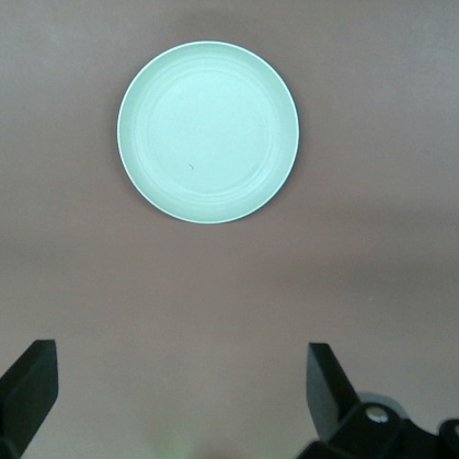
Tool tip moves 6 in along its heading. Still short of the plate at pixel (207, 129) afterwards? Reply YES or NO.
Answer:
YES
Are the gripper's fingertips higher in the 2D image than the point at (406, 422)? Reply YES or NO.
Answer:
YES
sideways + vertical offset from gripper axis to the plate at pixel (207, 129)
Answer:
right 0.2 in, up 4.0 in
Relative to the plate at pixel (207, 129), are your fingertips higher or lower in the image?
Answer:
lower
